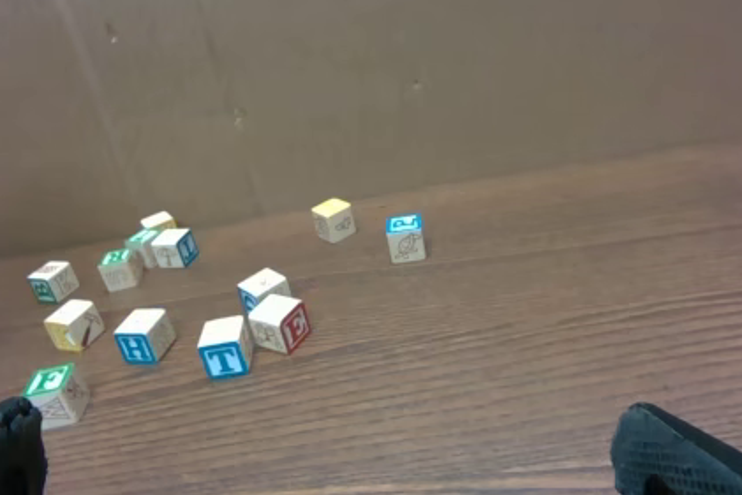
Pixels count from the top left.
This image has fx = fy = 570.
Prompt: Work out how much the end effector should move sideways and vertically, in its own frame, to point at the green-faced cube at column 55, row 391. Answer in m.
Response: It's 0.195 m left and 0.191 m down in the gripper's frame.

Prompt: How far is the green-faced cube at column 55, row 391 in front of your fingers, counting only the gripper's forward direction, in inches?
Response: That'd be 9.0 in.

